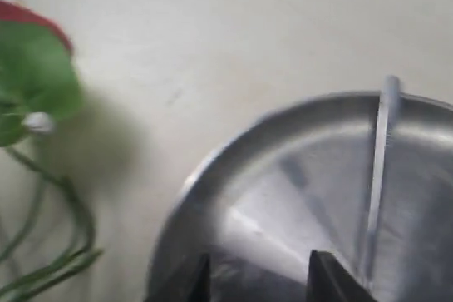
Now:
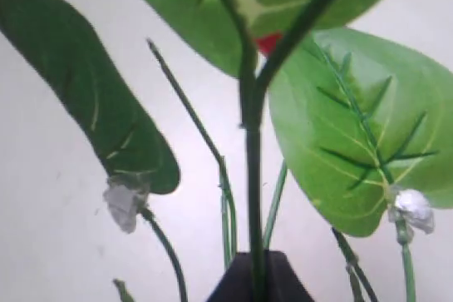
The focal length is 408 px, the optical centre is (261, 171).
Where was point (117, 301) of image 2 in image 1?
out of view
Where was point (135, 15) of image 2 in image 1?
out of view
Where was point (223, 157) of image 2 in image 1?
out of view
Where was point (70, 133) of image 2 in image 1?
out of view
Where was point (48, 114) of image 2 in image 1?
out of view
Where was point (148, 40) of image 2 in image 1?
out of view
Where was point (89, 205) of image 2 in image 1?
out of view
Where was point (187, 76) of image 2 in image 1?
out of view
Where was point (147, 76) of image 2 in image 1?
out of view
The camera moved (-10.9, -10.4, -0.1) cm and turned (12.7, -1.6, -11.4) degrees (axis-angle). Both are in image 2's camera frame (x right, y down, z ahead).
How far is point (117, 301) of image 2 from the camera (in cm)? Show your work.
Match in image 1: out of view, so can't triangulate
Depth by eye ≈ 29.5 cm
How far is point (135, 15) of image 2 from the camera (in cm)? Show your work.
Match in image 1: out of view, so can't triangulate
Depth by eye ≈ 43.1 cm
